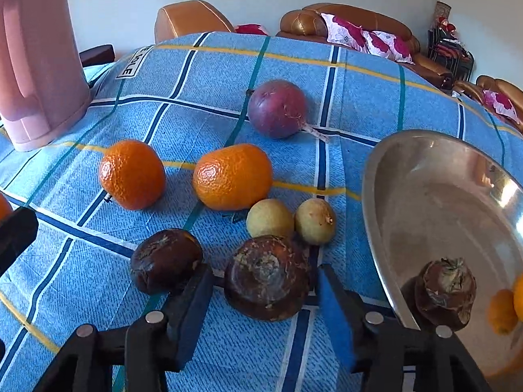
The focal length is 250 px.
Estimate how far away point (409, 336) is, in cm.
6.3
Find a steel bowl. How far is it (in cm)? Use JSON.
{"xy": [436, 198], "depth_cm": 17.7}
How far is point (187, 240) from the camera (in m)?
0.11
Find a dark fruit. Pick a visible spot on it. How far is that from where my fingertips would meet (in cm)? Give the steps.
Where the fingertips would meet: at (264, 273), depth ≈ 12.9 cm
Dark fruit: at (267, 274), depth ≈ 10.5 cm
Forward = object depth − fingertip depth = 10.5 − 12.9 = -2.4 cm
Right of the fingertips ≈ 0.1 cm
Down from the fingertips ≈ -0.6 cm
Total distance = √(forward² + right² + down²) = √((-2.4)² + 0.1² + (-0.6)²) = 2.5 cm
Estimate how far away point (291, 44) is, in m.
0.23
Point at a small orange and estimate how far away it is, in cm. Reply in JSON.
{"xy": [130, 171], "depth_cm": 12.9}
